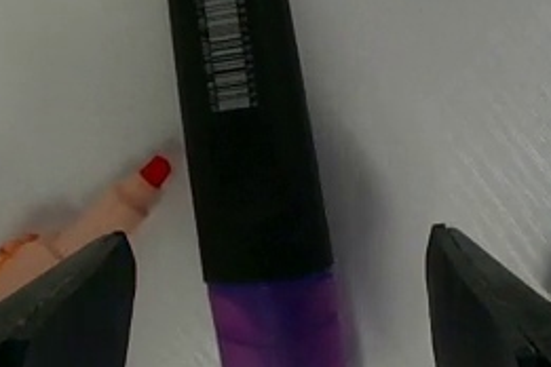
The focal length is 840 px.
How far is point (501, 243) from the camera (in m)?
0.174
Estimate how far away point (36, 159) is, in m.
0.188
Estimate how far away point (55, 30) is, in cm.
18.4
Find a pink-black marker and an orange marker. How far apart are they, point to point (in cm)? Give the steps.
Pink-black marker: at (241, 79), depth ≈ 16.4 cm
Orange marker: at (20, 260), depth ≈ 18.0 cm
Difference across the image ≈ 6.2 cm
Depth difference = 18.0 − 16.4 = 1.6 cm
Straight-line distance = √(difference across the image² + depth difference²) = √(6.2² + 1.6²) = 6.4 cm
